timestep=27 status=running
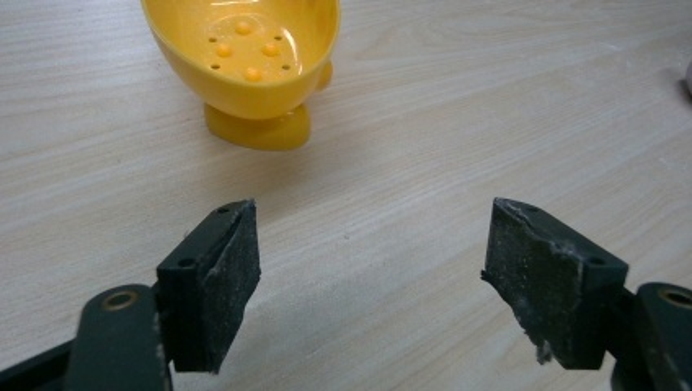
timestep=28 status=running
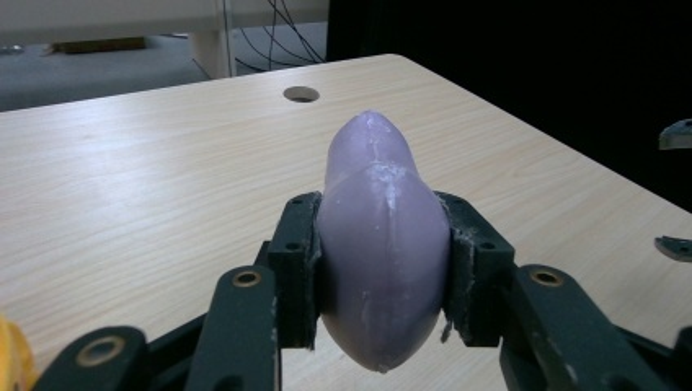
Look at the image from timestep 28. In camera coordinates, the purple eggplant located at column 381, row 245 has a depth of 7.3 centimeters.
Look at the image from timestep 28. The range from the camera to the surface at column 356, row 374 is 21.7 centimeters.
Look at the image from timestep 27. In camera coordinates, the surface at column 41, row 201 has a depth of 13.3 centimeters.
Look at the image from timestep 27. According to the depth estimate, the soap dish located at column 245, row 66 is 16.5 centimeters from the camera.
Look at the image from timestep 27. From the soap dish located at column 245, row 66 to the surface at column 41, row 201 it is 9.8 centimeters.
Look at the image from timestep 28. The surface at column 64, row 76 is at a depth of 204.6 centimeters.
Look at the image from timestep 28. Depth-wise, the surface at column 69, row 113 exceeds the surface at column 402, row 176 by 31.3 centimeters.
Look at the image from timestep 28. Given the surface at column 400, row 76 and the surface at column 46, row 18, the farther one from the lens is the surface at column 46, row 18.
